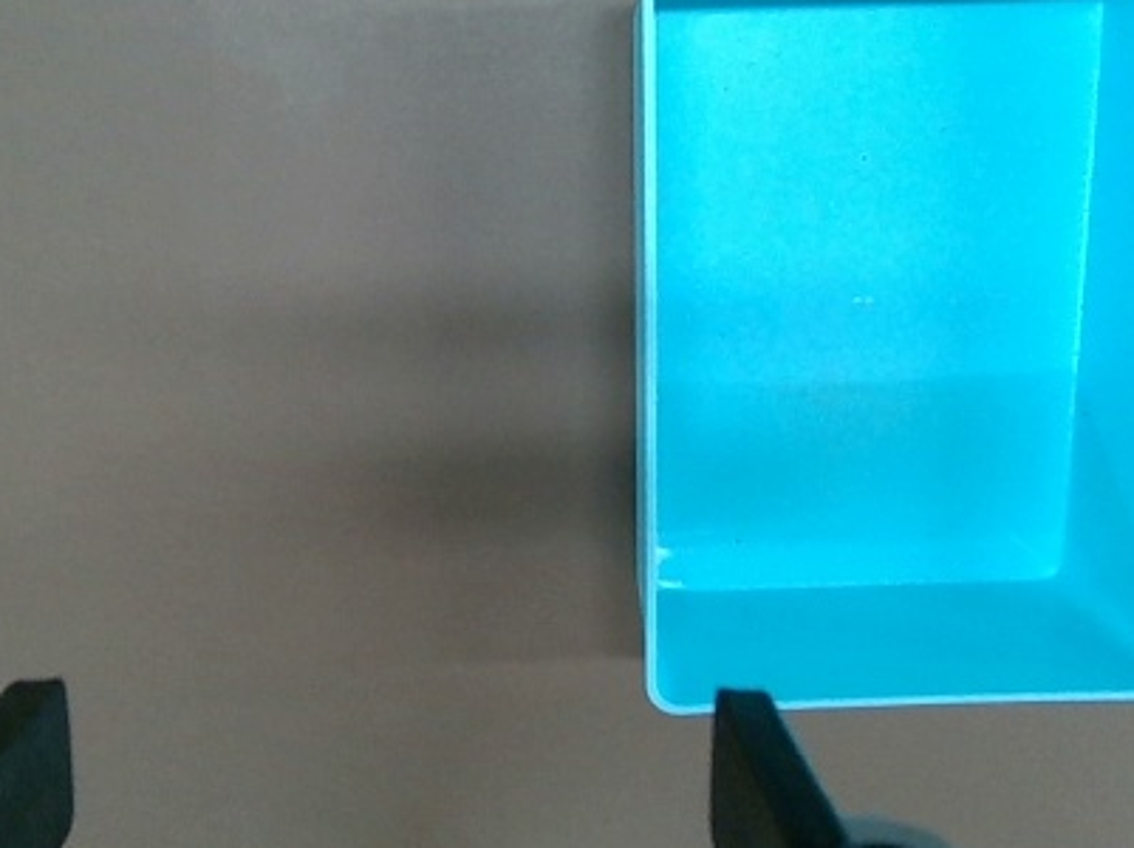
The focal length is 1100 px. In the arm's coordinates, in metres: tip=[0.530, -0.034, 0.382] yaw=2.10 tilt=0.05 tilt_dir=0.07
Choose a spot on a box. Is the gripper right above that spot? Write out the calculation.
Box: pixel (948, 173)
Spot straight below the gripper: (462, 313)
Offset right in the picture ≈ 0.233 m
Offset up in the picture ≈ 0.066 m
Picture right, in the arm's axes = (cos(yaw), sin(yaw)) = (cos(2.10), sin(2.10)) = (-0.505, 0.863)
Picture up, in the arm's axes = (-sin(yaw), cos(yaw)) = (-0.863, -0.505)
Move = offset right * picture right + offset up * picture up = 0.233 * (-0.505, 0.863) + 0.066 * (-0.863, -0.505) = (-0.175, 0.168) m
Goal = tip + move = (0.530, -0.034) + (-0.175, 0.168) = (0.355, 0.134) m
Length of the move = sqrt((-0.175)^2 + 0.168^2) = 0.243 m
Lined up (within 0.02 m)? 0.243 >= 0.02, so no
